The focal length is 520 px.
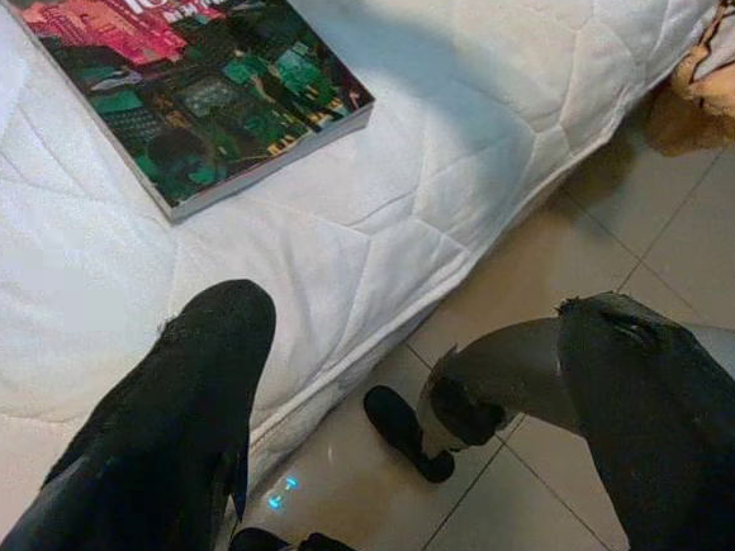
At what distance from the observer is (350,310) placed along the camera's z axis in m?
0.306

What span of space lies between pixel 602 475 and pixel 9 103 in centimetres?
30.2

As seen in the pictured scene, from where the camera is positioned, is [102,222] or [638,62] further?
[638,62]

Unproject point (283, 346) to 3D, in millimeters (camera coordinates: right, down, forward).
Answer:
(-45, 38, 276)

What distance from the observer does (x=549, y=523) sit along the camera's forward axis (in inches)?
34.26

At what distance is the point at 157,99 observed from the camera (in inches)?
10.77

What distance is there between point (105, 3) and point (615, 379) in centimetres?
32.6

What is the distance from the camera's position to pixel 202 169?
26.4cm

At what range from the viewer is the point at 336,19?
346mm

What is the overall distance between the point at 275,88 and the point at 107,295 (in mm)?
147

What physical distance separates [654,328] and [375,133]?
0.264 metres

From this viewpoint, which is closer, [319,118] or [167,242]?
[167,242]

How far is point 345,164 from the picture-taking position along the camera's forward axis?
1.012 feet

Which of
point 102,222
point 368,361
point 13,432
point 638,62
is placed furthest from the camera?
point 638,62

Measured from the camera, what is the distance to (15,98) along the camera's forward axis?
25.9 centimetres

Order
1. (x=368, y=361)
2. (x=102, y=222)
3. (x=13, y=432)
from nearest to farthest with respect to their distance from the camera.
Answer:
(x=13, y=432)
(x=102, y=222)
(x=368, y=361)

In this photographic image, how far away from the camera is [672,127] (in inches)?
31.78

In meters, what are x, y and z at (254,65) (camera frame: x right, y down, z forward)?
(-0.065, -0.121, 0.298)

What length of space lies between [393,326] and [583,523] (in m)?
0.760

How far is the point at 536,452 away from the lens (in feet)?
2.961

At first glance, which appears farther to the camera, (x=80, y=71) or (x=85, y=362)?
(x=80, y=71)

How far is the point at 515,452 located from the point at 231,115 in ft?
2.626

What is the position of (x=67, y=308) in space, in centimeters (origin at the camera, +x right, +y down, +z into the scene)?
(-13.2, 1.5, 22.9)
